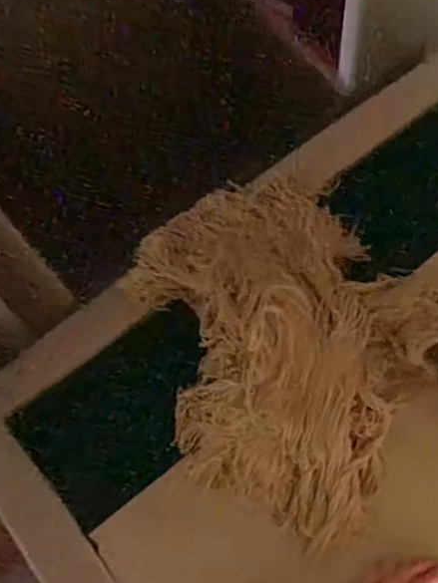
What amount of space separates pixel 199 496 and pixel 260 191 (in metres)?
0.321

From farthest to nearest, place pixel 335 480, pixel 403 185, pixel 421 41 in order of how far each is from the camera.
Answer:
1. pixel 421 41
2. pixel 403 185
3. pixel 335 480

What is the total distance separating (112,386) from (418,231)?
36.2 cm

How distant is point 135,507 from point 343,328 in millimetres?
257

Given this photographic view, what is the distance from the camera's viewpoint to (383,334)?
591 mm

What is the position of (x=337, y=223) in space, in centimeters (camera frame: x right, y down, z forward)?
(12.9, -7.1, 68.0)

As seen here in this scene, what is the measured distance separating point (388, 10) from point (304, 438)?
0.902 m

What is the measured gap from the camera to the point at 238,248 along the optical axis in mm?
649

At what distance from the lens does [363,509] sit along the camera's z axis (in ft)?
1.839

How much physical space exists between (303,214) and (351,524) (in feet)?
1.046

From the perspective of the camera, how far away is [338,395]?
56.9 cm

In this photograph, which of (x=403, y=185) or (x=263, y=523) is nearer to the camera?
(x=263, y=523)

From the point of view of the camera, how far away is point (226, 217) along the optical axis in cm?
67.9

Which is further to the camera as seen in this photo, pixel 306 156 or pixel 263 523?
pixel 306 156

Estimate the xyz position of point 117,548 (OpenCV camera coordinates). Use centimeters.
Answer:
(-9.2, 23.8, 58.6)

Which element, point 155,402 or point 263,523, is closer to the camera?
point 263,523

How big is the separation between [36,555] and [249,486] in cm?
18.6

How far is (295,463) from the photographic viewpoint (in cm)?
57.0

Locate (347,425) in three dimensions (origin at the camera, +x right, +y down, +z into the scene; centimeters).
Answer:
(11.9, 12.4, 56.8)

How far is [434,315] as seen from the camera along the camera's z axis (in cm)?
57.5

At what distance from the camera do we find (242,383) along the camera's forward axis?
58.1 centimetres

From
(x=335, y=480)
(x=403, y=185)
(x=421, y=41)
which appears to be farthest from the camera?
(x=421, y=41)

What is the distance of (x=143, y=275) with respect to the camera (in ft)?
2.113
